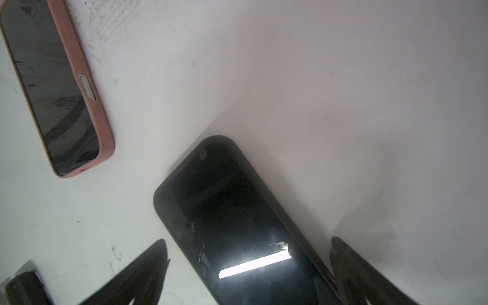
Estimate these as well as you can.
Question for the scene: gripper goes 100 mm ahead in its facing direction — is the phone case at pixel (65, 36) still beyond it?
No.
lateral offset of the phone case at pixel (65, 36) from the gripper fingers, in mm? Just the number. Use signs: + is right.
-136
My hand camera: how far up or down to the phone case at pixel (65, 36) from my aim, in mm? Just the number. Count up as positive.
102
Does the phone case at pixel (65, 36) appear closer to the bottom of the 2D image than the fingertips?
No.
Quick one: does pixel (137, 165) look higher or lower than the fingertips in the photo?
Higher.
